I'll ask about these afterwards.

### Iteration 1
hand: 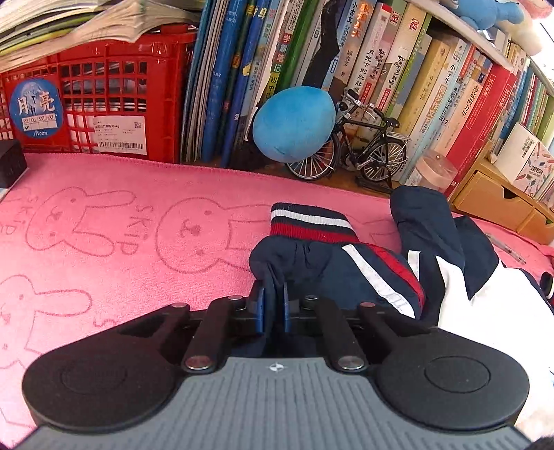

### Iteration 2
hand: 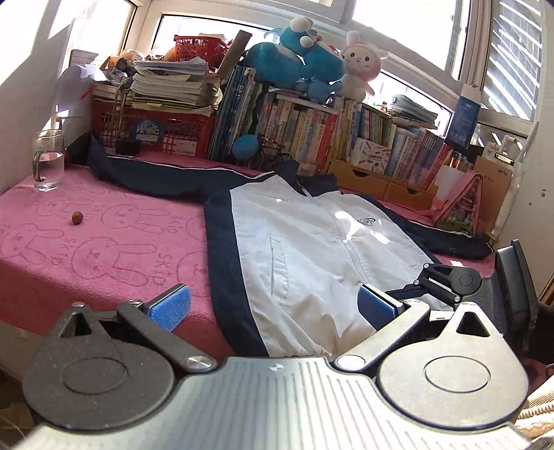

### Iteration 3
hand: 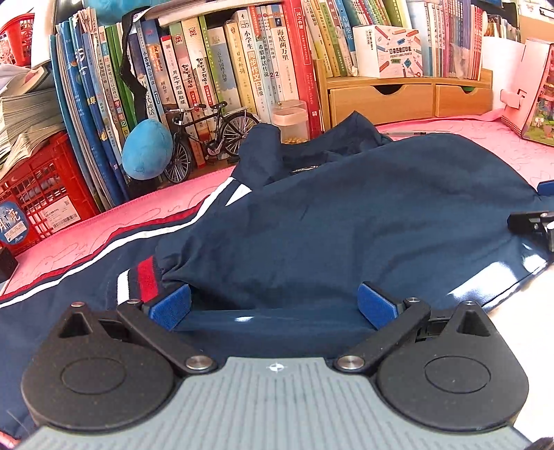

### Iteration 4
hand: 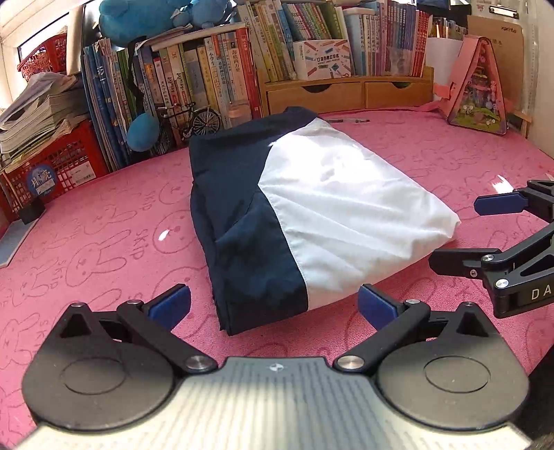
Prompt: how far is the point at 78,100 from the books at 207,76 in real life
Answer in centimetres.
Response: 29.6 centimeters

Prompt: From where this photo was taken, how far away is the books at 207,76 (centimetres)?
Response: 48.5 centimeters

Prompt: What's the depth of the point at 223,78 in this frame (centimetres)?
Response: 48.9 centimeters

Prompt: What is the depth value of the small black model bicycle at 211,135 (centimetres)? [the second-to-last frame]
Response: 35.1 centimeters

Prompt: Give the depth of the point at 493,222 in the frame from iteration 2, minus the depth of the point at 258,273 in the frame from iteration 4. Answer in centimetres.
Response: 56.9 centimeters

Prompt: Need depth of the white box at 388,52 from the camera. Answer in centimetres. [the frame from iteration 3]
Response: 32.1 centimeters

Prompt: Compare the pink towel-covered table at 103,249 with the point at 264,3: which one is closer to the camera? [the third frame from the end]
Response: the pink towel-covered table at 103,249

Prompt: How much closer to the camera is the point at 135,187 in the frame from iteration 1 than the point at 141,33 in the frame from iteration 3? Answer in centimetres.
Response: 3.5 centimeters

